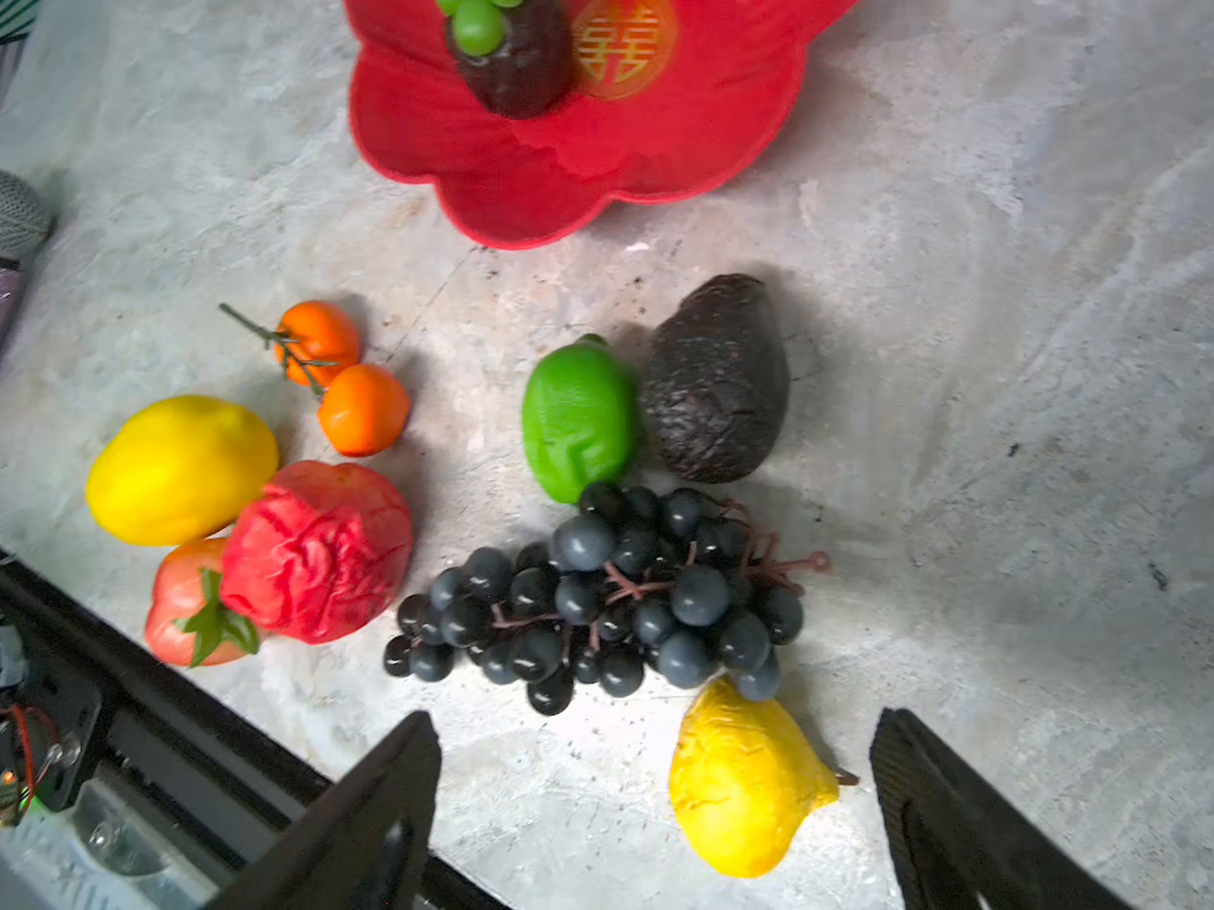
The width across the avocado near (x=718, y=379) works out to 5 cm.
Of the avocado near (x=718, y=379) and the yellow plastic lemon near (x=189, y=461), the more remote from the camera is the yellow plastic lemon.
